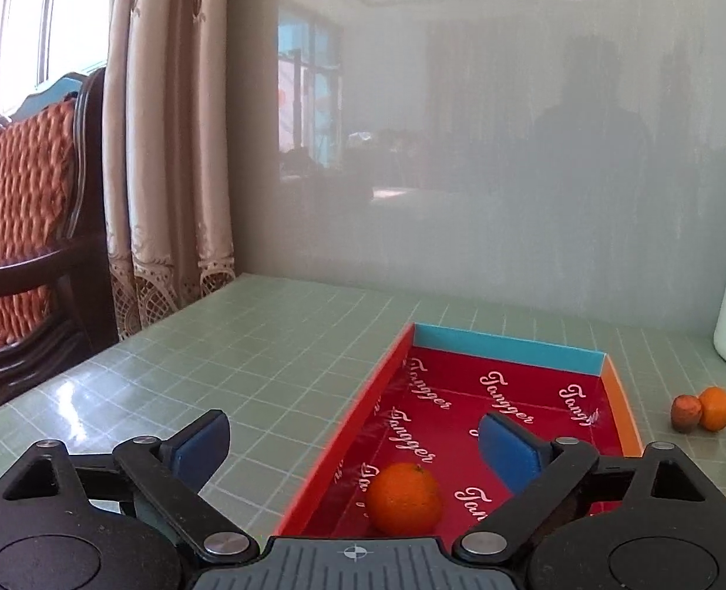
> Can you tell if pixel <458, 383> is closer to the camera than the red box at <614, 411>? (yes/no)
No.
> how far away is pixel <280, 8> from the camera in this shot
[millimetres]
About 584 millimetres.
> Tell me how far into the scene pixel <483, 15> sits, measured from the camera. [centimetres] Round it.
About 49 centimetres.
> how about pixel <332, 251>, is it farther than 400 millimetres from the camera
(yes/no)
Yes.
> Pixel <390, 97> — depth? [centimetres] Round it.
About 57 centimetres.
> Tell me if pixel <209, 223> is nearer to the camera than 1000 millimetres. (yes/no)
Yes.
